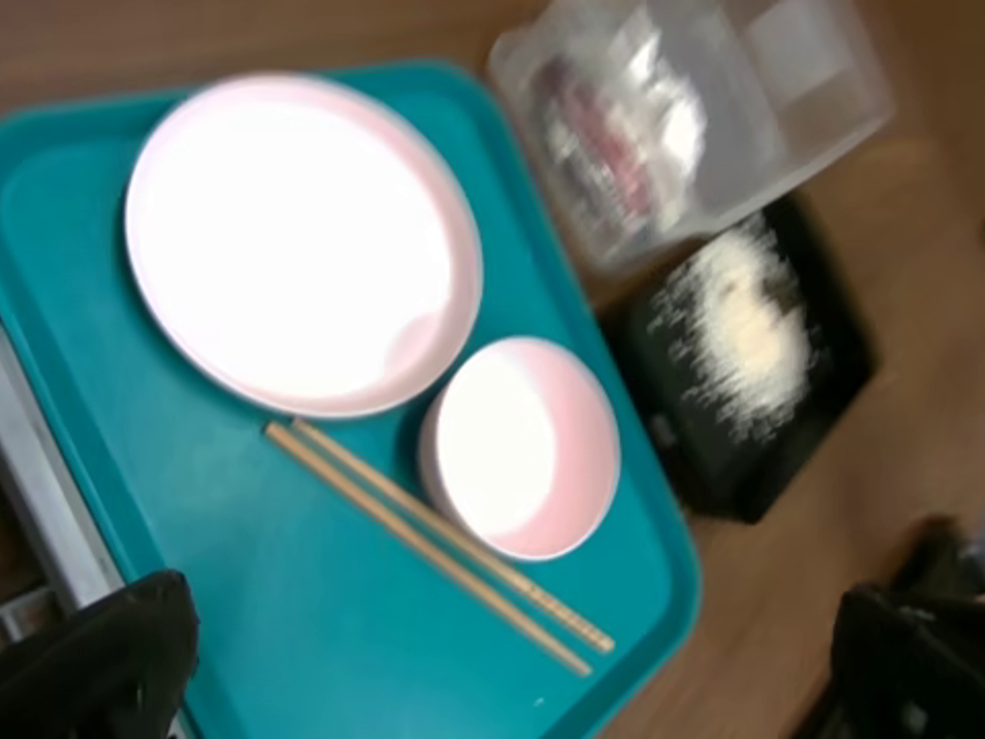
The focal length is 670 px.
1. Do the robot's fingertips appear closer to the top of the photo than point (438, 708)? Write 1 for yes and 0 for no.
1
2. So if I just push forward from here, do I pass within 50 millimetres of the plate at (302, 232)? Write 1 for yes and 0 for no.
0
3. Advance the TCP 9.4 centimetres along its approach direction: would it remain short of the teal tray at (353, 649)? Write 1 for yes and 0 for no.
1
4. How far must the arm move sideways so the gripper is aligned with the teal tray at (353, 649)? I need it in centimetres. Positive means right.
-8.2
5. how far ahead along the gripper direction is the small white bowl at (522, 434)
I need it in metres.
0.267
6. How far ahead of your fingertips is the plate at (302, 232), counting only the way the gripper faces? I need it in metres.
0.286
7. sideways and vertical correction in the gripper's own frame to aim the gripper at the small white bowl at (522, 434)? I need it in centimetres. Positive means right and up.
[0.3, -13.4]
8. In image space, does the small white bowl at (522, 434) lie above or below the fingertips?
above
